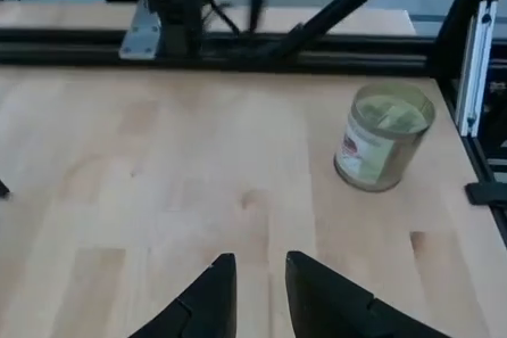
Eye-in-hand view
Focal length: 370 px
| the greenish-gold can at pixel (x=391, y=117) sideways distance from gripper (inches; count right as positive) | 5.9 |
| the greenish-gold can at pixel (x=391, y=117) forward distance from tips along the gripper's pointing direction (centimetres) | 26.3 |
